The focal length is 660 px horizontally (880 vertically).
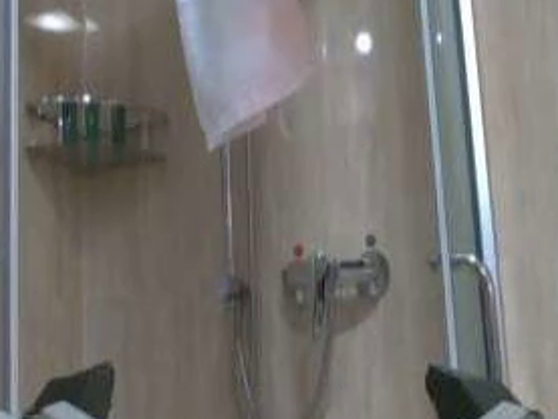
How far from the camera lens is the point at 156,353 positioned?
1358 mm

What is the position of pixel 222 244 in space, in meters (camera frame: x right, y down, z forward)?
(-0.115, 0.052, 1.336)

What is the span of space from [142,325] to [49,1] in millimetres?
558

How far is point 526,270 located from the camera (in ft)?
3.797

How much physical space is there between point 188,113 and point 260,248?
268 millimetres

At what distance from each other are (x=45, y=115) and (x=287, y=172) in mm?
511

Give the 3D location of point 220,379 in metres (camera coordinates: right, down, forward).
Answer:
(-0.116, 0.250, 1.308)

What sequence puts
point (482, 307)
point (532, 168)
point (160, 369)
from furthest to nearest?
point (160, 369) → point (532, 168) → point (482, 307)

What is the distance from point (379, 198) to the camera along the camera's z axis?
124.9cm

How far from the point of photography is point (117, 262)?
4.614 ft

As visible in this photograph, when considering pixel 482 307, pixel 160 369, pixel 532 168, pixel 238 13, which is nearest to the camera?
pixel 238 13

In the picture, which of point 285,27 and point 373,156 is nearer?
point 285,27

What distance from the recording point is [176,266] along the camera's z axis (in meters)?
1.364

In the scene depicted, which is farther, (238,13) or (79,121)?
(79,121)

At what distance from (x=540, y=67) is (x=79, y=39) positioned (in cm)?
96.0

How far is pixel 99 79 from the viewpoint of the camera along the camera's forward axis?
1.458 meters

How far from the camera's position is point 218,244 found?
133.9 centimetres

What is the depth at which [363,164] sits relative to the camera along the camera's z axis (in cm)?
126.5

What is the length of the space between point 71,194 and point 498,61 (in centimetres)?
88.6

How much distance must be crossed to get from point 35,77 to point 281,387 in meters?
0.681

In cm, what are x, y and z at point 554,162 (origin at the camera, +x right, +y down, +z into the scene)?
(47.2, -6.2, 116.0)

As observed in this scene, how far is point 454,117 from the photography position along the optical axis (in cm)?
84.8

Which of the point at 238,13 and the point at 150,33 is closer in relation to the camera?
the point at 238,13
